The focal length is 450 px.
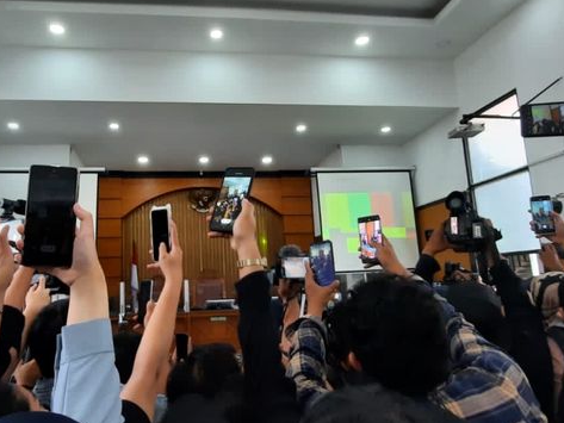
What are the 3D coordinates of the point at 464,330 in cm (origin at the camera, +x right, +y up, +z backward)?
(45, -30, -117)

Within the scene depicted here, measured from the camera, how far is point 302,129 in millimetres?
7822

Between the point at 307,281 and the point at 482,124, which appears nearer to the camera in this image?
the point at 307,281

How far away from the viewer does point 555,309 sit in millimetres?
1897

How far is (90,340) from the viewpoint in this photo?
0.78 m

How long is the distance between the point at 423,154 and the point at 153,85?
4872 mm

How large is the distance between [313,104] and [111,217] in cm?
462

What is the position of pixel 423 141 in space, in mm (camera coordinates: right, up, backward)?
(2514, 1265, -8348)

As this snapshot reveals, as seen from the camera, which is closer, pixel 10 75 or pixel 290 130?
pixel 10 75

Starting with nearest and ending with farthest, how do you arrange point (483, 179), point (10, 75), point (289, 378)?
point (289, 378)
point (10, 75)
point (483, 179)

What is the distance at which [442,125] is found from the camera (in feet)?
25.6

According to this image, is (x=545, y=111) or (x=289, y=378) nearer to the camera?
(x=289, y=378)

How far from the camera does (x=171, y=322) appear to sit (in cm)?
112

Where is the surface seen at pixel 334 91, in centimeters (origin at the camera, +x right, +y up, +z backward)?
(78, 184, -699)

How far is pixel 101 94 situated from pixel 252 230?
5.65 m

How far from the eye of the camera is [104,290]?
2.82ft

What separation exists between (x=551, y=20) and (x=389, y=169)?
11.3ft

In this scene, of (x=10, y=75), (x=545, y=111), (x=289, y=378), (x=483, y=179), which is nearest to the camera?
(x=289, y=378)

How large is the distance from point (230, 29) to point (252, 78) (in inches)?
31.2

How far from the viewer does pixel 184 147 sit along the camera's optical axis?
8.22 meters

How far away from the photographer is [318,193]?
8.21 meters

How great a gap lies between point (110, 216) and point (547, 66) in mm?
7490

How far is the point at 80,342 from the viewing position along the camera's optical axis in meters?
0.77
